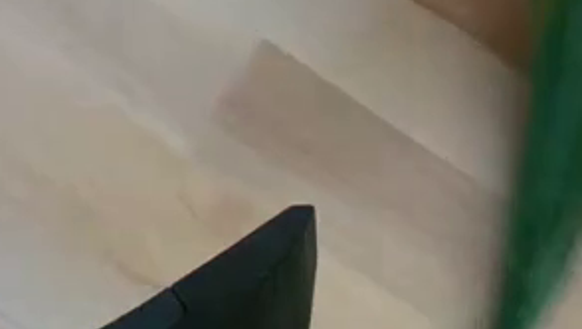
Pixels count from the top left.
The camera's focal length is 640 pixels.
> Could you check if the spot at pixel (361, 324) is closer to the camera than 400 mm? Write 1 for yes and 0 for no.
1
> Please compare the spot at pixel (513, 296) and the spot at pixel (293, 228) and say which is nearer to the camera. Reply in plain English.
the spot at pixel (293, 228)
> Is the spot at pixel (517, 161) set back farther from the camera than the spot at pixel (125, 111)? Write 1 for yes and 0 for no.
0
> What depth does the camera see the spot at pixel (321, 322) at? Reply in plain English.
Its depth is about 203 mm.
> Tell me the distance from the viewpoint to the spot at pixel (519, 236). Reply in plain English.
Approximately 174 mm.
